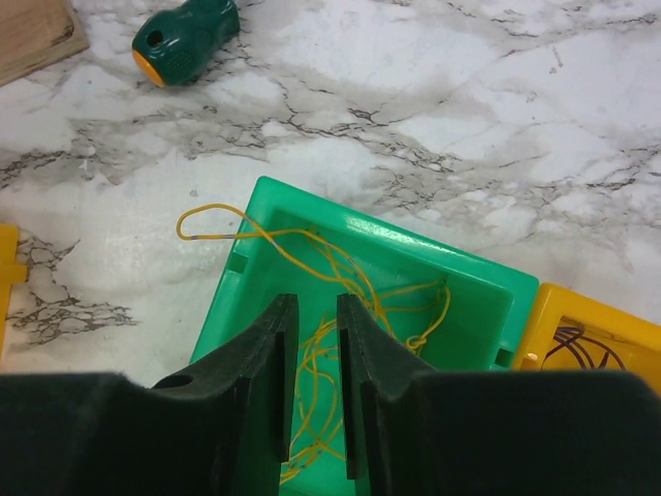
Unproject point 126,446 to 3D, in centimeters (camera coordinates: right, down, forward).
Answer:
(-2.0, 1.9, 3.9)

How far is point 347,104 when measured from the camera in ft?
0.79

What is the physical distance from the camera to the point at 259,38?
238mm

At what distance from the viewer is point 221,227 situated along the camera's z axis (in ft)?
0.77

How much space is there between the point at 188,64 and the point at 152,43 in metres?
0.02

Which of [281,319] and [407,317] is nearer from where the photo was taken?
[281,319]

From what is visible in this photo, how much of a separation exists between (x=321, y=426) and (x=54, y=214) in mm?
197

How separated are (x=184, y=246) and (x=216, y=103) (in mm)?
85

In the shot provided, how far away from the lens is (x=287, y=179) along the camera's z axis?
237mm

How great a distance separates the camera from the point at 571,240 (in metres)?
0.24

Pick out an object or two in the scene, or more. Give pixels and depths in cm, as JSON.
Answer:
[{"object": "green bin", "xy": [484, 274], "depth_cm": 16.2}, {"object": "green screwdriver handle", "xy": [186, 40], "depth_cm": 20.9}]

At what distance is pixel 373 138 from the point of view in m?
0.24

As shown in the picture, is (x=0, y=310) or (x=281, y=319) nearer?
(x=281, y=319)

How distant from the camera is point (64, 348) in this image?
0.23 metres

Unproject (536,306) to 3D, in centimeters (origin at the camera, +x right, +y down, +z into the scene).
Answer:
(8.1, 2.3, 16.2)

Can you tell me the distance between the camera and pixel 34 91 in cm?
23.3

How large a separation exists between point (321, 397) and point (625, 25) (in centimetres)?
29.0

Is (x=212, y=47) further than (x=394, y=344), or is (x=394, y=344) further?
(x=212, y=47)
